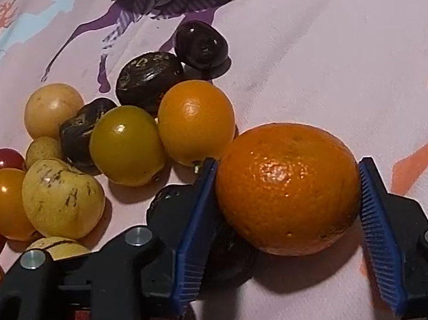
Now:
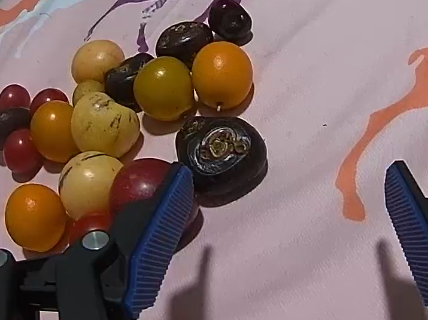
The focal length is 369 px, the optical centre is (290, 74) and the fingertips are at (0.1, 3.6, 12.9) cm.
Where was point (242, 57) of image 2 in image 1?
[218, 98]
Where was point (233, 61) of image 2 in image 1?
[207, 108]
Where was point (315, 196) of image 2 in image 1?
[337, 288]
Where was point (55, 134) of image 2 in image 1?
[9, 210]
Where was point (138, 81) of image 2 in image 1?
[94, 142]
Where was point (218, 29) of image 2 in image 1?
[187, 59]
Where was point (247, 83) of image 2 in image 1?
[228, 132]
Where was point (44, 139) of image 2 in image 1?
out of view
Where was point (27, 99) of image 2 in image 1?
out of view
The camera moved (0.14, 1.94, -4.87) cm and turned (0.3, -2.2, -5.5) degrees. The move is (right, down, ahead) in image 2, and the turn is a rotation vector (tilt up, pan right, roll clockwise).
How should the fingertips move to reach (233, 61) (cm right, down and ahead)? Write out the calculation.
Match in image 1: (207, 108)
Lens distortion: small
Corrected for the turn = (207, 108) rotated by (-0.3, 2.2, 5.5) degrees = (219, 102)
Disparity in y = 102 − 61 = 41 px
Pixels from centre = 102 − 74 = 28 px
Depth = (focal length × move down − pixels from centre × move ahead) / disparity = (369 × 1.94 − 28 × (-4.87)) / 41 = (715.86 − (-136.36)) / 41 = 852.22 / 41 = 20.8 cm
Right of the camera = (x − centre x) × depth / focal length = (233 − 290) × 20.8 / 369 = -3.2 cm
Down from the camera = (y − centre y) × depth / focal length = (61 − 74) × 20.8 / 369 = -0.7 cm
From the fingertips = (right, down, depth) − fingertips = (-3.2, -0.7, 20.8) − (0.1, 3.6, 12.9) = (-3.3, -4.3, 7.9) cm
Would the fingertips close on that exact spot? no
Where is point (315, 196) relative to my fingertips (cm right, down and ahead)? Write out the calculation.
Match in image 1: (337, 288)
Lens distortion: too large to triangulate
Depth by eye ≈ 16.2 cm
Right of the camera ≈ 1.1 cm
Down from the camera ≈ 5.6 cm
From the fingertips = (right, down, depth) − fingertips = (1.1, 5.6, 16.2) − (0.1, 3.6, 12.9) = (1.0, 2.0, 3.3) cm
Would the fingertips close on that exact spot? no
